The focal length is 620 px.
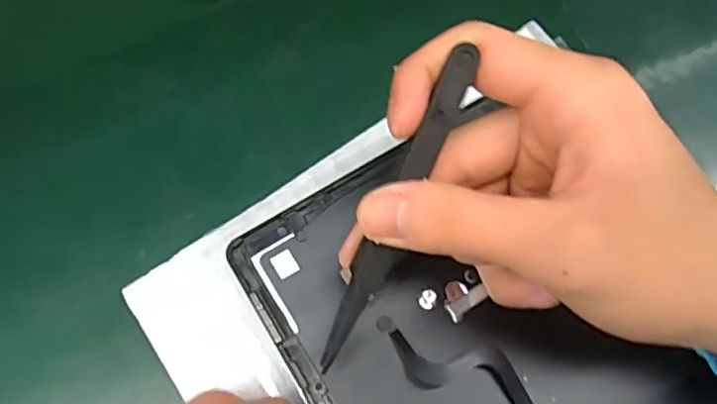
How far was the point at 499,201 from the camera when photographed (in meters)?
0.18

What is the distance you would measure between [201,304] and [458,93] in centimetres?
12.2

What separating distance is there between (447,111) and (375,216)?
0.130 ft

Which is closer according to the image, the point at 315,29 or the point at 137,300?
the point at 137,300

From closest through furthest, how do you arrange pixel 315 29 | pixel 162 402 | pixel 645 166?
pixel 645 166 → pixel 162 402 → pixel 315 29

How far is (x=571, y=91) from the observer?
0.577 ft

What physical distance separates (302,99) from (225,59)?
3.8 cm

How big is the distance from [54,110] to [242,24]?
0.09 meters

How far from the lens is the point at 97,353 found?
9.14 inches

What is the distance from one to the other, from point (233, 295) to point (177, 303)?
0.02m

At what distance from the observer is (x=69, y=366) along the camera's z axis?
0.23 m

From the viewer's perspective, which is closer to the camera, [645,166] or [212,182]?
[645,166]

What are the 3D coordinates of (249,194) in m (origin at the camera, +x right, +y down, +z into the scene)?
(-0.044, -0.003, 0.250)

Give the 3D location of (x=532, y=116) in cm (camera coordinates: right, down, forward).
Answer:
(5.2, -2.6, 18.6)

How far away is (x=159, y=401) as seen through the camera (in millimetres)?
226

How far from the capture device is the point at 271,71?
266 mm

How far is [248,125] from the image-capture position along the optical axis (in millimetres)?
256

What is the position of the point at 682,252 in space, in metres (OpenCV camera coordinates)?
(0.089, 0.014, 0.171)

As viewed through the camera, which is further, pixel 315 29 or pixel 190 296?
pixel 315 29

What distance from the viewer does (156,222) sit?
245 millimetres

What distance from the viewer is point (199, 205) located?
0.811 feet

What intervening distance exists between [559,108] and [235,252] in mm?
129

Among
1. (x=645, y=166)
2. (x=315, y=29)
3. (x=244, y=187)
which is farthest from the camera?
(x=315, y=29)
